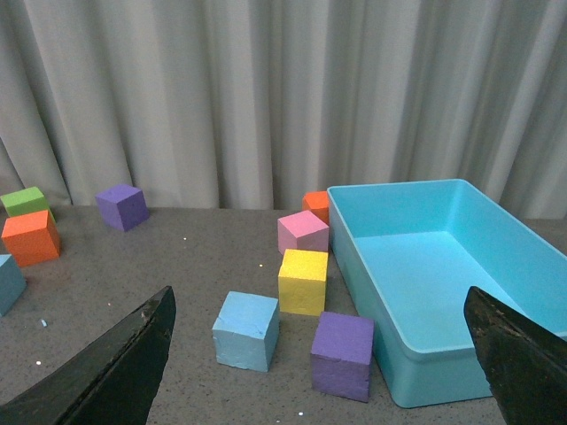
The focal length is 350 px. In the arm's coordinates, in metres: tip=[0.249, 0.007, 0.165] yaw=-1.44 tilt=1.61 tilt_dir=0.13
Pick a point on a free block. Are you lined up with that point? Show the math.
Free block: pixel (246, 323)
Going straight down, the gripper lands: below the image
Offset right in the image ≈ -0.055 m
Offset up in the image ≈ 0.205 m
Image right, in the arm's axes = (cos(yaw), sin(yaw)) = (cos(-1.44), sin(-1.44)) = (0.130, -0.991)
Image up, in the arm's axes = (-sin(yaw), cos(yaw)) = (0.991, 0.130)
Move = offset right × image right + offset up × image up = -0.055 × (0.130, -0.991) + 0.205 × (0.991, 0.130) = (0.196, 0.081) m
Target = tip + move = (0.249, 0.007) + (0.196, 0.081) = (0.445, 0.088) m
Distance to move = √(0.196² + 0.081²) = 0.212 m
Lined up (within 0.02 m)? 0.212 ≥ 0.02, so no
